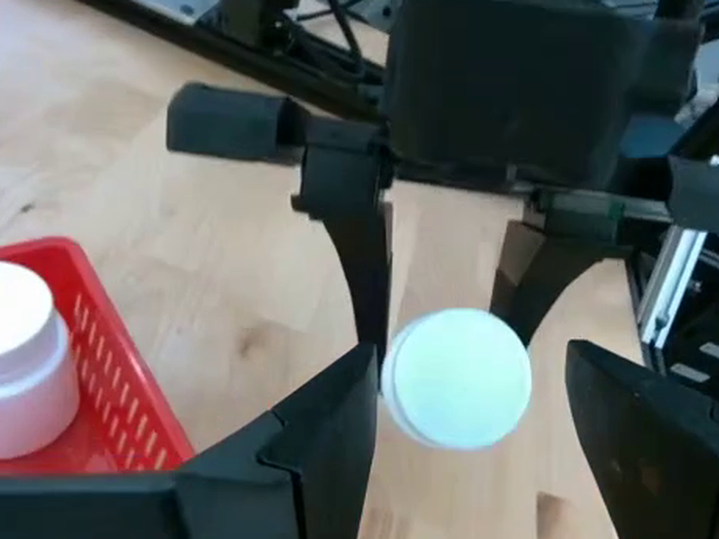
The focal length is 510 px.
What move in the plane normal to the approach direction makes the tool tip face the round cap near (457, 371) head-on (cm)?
Left 0.1 cm, down 1.3 cm

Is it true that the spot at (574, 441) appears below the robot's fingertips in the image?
Yes

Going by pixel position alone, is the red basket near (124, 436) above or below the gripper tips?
Below

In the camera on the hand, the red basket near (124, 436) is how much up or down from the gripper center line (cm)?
Down 7.0 cm

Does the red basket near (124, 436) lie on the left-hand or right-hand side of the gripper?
Left

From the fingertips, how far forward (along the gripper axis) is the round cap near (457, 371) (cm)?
1.6 cm

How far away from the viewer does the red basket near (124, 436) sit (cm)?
19.1 cm

